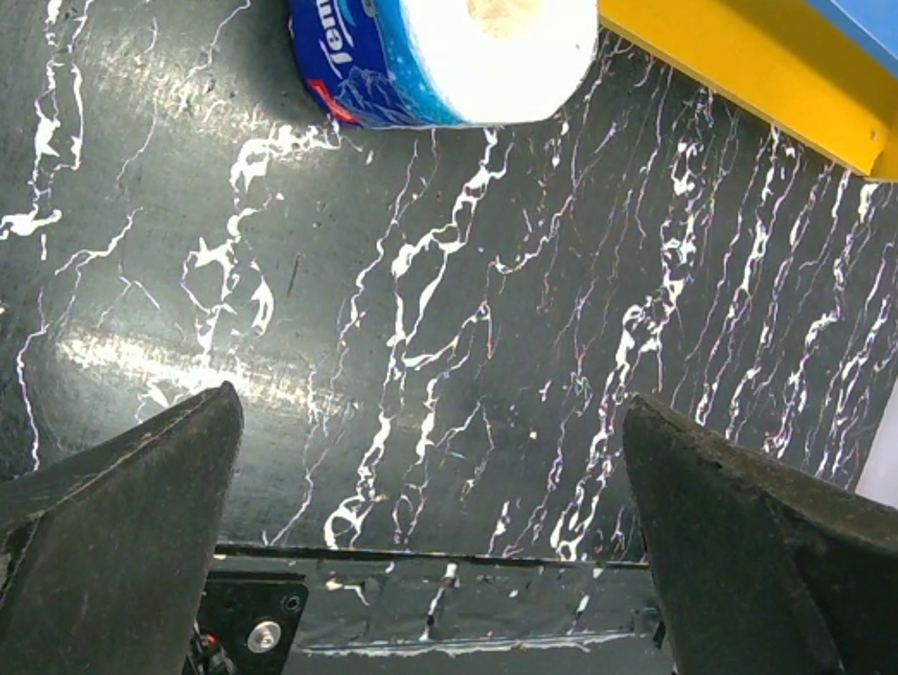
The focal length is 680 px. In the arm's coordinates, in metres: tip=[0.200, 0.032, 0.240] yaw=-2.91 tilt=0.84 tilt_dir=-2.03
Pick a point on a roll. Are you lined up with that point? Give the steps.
Roll: at (441, 12)
Going straight down, the gripper lands at: (168, 257)
Gap right in the picture ≈ 0.083 m
Gap up in the picture ≈ 0.104 m
Picture right, in the arm's axes = (cos(yaw), sin(yaw)) = (cos(-2.91), sin(-2.91)) = (-0.973, -0.230)
Picture up, in the arm's axes = (-sin(yaw), cos(yaw)) = (0.230, -0.973)
Move = gap right * picture right + gap up * picture up = 0.083 * (-0.973, -0.230) + 0.104 * (0.230, -0.973) = (-0.057, -0.120) m
New position = tip + move = (0.200, 0.032) + (-0.057, -0.120) = (0.143, -0.088) m
Length of the move = sqrt((-0.057)^2 + (-0.120)^2) = 0.133 m
Lined up (within 0.02 m)? 0.133 >= 0.02, so no
